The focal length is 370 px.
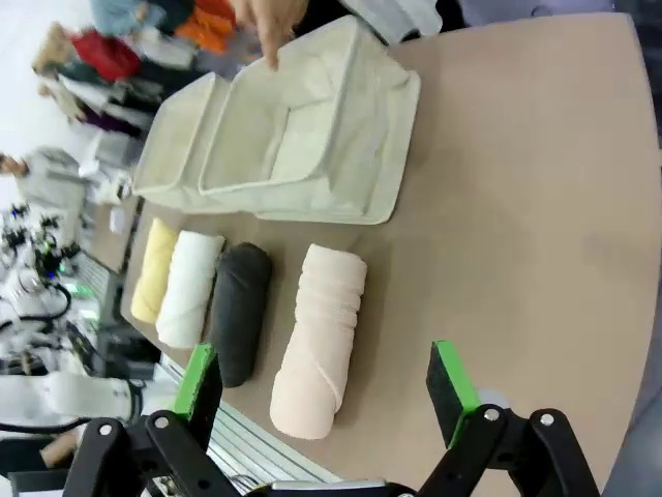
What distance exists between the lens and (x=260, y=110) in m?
0.601

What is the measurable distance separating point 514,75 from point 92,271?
2594 millimetres

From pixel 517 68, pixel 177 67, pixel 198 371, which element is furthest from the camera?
pixel 177 67

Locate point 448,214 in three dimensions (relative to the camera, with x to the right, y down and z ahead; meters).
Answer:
(0.127, -0.044, 0.393)

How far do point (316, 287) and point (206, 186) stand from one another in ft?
0.871

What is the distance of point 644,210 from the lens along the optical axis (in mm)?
252

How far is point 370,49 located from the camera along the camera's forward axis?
391 millimetres

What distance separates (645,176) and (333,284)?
341 millimetres

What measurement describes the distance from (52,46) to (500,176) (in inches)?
192.64

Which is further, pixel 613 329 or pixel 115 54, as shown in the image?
pixel 115 54

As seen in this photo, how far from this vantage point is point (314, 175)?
0.362m

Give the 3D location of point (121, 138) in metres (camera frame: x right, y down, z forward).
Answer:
(-2.603, -1.449, 3.977)

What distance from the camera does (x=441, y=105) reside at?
16.79 inches

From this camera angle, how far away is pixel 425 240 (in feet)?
1.327

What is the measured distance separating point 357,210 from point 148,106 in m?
4.162

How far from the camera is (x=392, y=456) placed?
36.8 centimetres

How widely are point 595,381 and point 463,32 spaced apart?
446mm

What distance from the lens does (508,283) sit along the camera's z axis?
0.334 m

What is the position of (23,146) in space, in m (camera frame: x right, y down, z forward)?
(-3.808, -1.342, 3.344)

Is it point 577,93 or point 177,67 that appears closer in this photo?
point 577,93

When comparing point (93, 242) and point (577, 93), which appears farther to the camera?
point (93, 242)

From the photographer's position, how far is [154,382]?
937 mm

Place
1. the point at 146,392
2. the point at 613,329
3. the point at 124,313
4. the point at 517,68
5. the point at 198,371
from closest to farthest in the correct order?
the point at 198,371, the point at 613,329, the point at 517,68, the point at 146,392, the point at 124,313
